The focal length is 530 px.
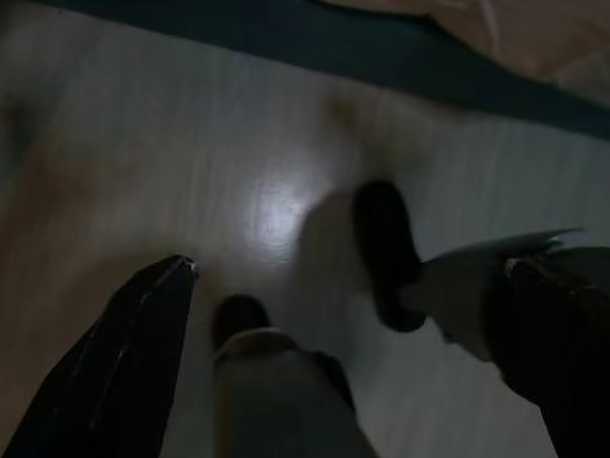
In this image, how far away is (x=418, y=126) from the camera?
639 mm

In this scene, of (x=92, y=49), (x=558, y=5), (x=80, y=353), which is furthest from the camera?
(x=92, y=49)

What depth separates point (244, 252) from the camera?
2.011 feet

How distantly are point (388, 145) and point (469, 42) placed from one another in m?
0.281

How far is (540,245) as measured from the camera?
0.303 metres

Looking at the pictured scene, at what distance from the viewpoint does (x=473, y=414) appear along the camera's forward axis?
0.680 metres

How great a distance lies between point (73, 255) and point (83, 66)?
20.7 centimetres

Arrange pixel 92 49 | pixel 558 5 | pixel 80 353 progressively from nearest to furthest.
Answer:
1. pixel 80 353
2. pixel 558 5
3. pixel 92 49

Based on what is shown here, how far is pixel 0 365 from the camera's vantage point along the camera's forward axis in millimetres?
589

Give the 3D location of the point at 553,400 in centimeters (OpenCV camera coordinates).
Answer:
(4.3, 3.0, 9.0)

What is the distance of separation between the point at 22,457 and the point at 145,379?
22 mm

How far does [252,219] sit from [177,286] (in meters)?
0.512

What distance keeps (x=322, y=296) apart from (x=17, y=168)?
36.9 centimetres

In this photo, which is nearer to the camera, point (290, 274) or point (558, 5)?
point (558, 5)

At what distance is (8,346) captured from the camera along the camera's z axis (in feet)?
1.932

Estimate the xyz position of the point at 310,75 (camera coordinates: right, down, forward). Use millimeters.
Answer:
(7, -178, 608)

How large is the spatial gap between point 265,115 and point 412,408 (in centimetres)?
40.5

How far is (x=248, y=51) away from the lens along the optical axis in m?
0.553

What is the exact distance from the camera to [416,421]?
0.667 meters

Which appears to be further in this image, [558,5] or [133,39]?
[133,39]

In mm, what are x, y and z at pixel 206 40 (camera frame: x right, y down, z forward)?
(-103, -195, 544)

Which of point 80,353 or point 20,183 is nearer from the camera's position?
point 80,353

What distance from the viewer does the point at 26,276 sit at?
0.588m
